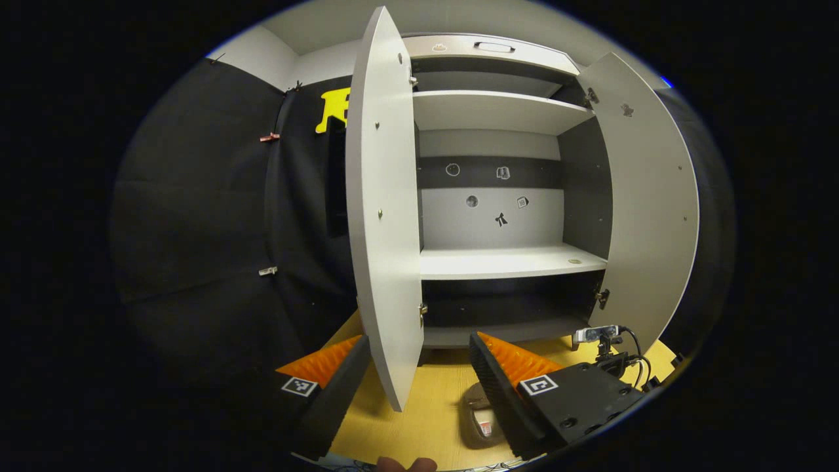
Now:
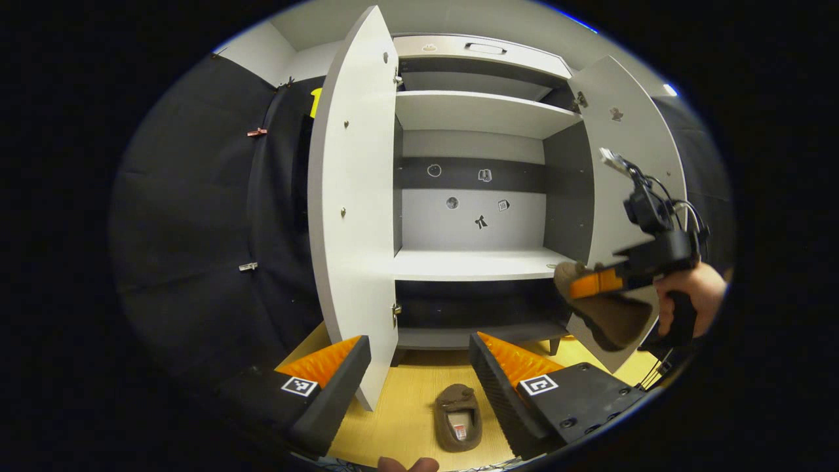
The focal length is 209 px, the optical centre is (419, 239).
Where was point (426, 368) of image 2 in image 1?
[450, 367]
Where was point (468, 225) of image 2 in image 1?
[489, 223]
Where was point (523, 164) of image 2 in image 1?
[539, 161]
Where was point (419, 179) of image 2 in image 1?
[438, 178]
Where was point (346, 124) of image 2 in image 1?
[377, 126]
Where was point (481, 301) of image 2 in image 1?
[504, 299]
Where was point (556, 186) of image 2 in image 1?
[573, 182]
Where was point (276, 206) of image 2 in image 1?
[294, 210]
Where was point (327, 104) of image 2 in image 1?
[359, 106]
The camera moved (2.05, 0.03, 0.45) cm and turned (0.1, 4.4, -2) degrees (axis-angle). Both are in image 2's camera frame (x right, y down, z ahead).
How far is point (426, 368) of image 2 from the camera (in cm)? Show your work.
In image 1: (450, 367)
Lens distortion: too large to triangulate
Estimated depth ≈ 46.3 cm
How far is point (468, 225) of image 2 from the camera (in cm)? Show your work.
In image 1: (489, 223)
Lens distortion: small
With the camera's turn undone = (489, 223) rotated by (-0.1, -4.4, 2) degrees = (472, 226)
Parallax in x = 472 - 468 = 4 px, too small to triangulate
Estimated depth ≈ 66.9 cm
